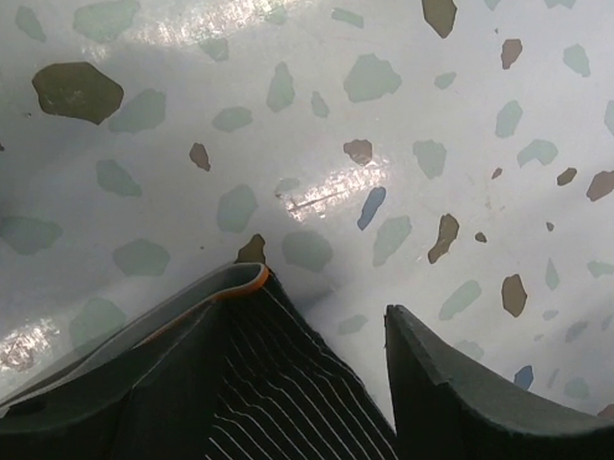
1. depth from camera for the surface at [369, 361]
0.184 meters
2. Need the closer of the surface at [521, 285] and the surface at [226, 144] to the camera.
the surface at [226, 144]
3. Along the viewing direction, how far away is the surface at [409, 47]?
0.156 meters
4. How far back from the lens is the surface at [548, 252]?
0.199 meters
